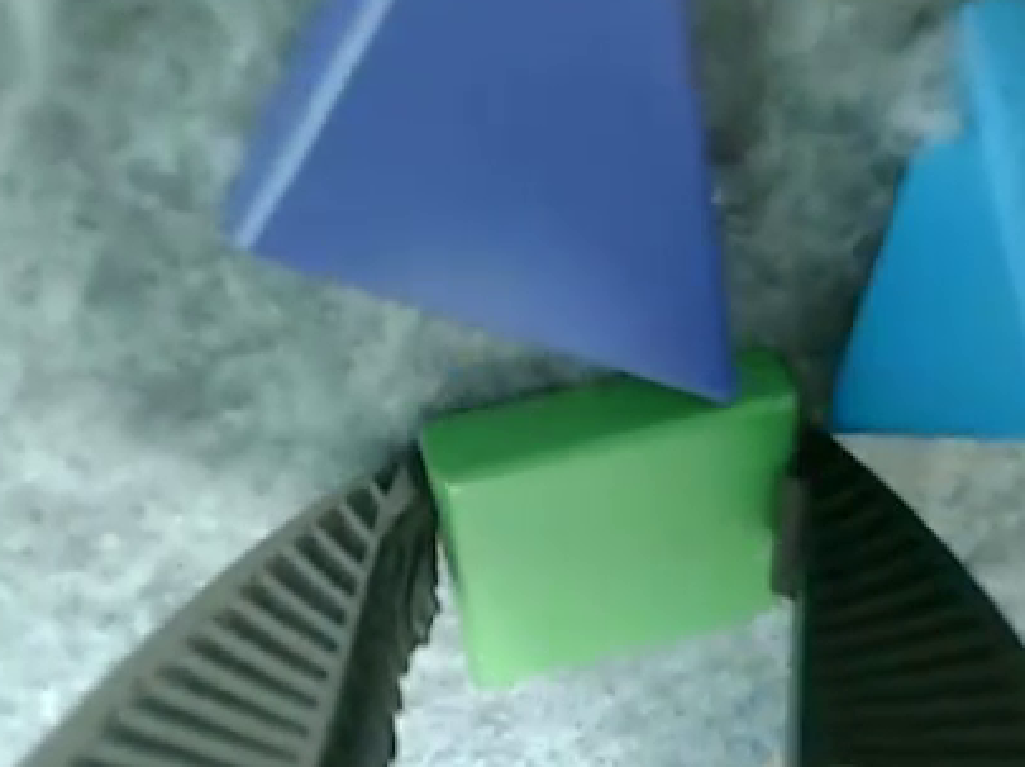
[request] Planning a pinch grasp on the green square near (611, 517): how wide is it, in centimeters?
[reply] roughly 3.4 centimeters
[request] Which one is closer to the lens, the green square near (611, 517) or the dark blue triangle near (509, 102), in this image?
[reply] Going with the dark blue triangle.
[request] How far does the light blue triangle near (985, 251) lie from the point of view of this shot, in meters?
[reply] 0.092 meters.
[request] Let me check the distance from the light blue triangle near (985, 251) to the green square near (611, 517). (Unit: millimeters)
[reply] Straight line: 42 millimeters.
